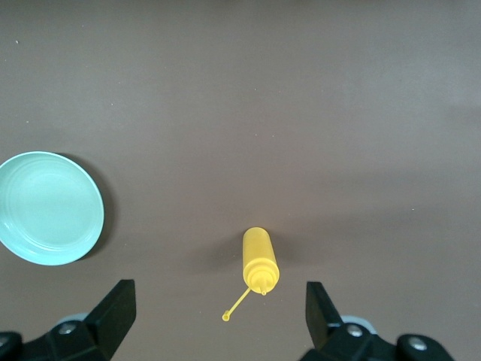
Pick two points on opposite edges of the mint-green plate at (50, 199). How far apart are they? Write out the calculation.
Physical size ≈ 19.6 cm
Edges: (51, 153), (51, 265)
Size in pixels = 265 - 153 = 112 px
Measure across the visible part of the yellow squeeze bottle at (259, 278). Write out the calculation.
Physical size ≈ 4.6 cm
Edges: (242, 274), (277, 283)
Size in pixels = √((277 - 242)² + (283 - 274)²) = 36 px
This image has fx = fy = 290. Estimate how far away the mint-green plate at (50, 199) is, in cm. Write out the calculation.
Distance from the camera = focal length × physical size / size in pixels = 290 × 19.6 / 112 = 50.8 cm
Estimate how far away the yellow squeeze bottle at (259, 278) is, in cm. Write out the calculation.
Distance from the camera = focal length × physical size / size in pixels = 290 × 4.6 / 36 = 37.1 cm
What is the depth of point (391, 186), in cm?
49.7
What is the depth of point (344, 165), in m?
0.492
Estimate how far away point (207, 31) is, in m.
0.458
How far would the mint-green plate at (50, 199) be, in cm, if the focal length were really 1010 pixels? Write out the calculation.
Distance from the camera = focal length × physical size / size in pixels = 1010 × 19.6 / 112 = 176.8 cm
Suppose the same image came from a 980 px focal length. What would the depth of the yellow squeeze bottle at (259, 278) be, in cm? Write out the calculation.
Distance from the camera = focal length × physical size / size in pixels = 980 × 4.6 / 36 = 125.2 cm
